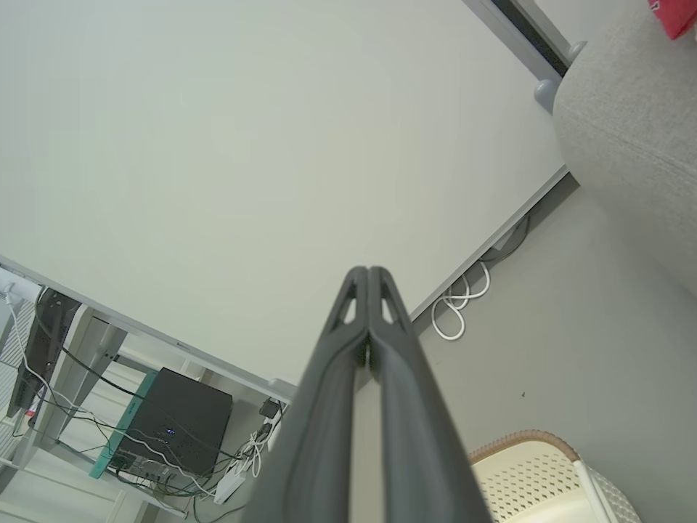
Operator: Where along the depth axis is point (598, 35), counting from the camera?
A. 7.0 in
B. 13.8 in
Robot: B
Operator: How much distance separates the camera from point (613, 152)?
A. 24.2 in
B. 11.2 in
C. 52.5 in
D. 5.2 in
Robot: B
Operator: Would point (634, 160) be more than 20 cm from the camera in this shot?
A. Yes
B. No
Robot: A
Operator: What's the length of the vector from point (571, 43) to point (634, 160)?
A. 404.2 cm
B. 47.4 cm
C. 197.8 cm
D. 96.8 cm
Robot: B
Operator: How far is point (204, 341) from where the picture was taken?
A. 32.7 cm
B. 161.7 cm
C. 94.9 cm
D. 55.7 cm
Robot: C
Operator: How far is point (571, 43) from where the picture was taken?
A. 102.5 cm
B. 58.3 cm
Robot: B
